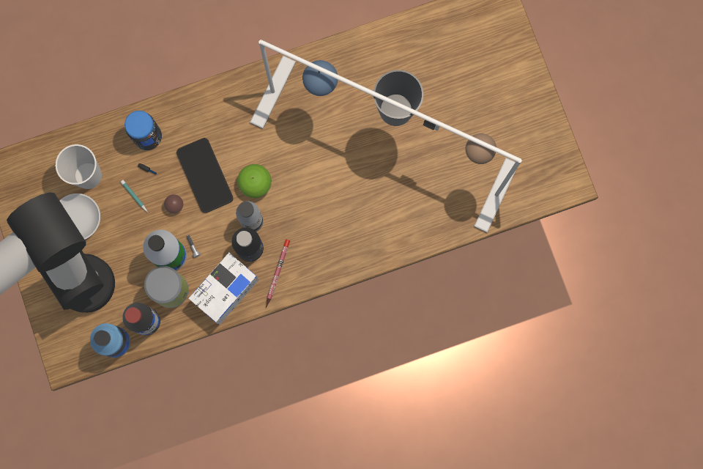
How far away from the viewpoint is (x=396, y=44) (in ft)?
8.39

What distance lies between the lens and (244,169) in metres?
2.46

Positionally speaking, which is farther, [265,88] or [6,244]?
[265,88]

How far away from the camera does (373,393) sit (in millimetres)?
3355

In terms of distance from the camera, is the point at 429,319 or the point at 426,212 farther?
the point at 429,319

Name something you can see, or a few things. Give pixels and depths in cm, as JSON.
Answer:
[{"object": "bottle", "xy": [249, 215], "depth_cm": 235.1}, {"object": "can", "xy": [166, 286], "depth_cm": 236.9}]

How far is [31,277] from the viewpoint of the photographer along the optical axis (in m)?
2.48

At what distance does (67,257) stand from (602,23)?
6.714 ft

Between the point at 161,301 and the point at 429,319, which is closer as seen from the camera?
the point at 161,301

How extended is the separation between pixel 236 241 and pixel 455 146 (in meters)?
0.51

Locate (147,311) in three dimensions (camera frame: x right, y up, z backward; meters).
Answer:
(-0.399, -0.151, -2.353)

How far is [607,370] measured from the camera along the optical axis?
3.37 metres

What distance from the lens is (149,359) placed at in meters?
3.37

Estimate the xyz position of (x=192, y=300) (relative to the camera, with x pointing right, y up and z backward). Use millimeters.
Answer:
(-318, -131, -2404)

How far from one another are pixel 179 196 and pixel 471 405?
1.24m

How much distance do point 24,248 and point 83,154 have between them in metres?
0.54

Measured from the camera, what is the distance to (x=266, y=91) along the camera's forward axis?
2529mm

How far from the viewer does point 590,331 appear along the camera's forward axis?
338.2 centimetres
